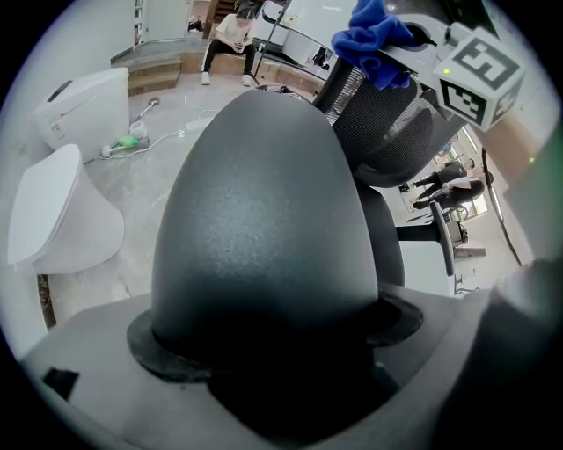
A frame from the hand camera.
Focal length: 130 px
Q: Please compute the straight-line distance between the spot at (196, 128) and the spot at (164, 162). Measure in cm.
A: 34.7 cm or so.
Q: How much is the distance from the spot at (188, 139) to the spot at (346, 138) in cm?
A: My estimate is 94.9 cm.
Q: distance from camera to the spot at (347, 106) in cm?
A: 19.0 cm from the camera.
Q: Which is the closer of the two, the spot at (339, 108) or the spot at (196, 128)?
A: The spot at (339, 108), by the look of it.
Q: Can you tell how far the spot at (164, 162) is from the camera in cm?
A: Close to 59.7 cm.
Q: Guess how far the spot at (188, 139) is from the lens. Measure in cm.
A: Depth: 69.3 cm.
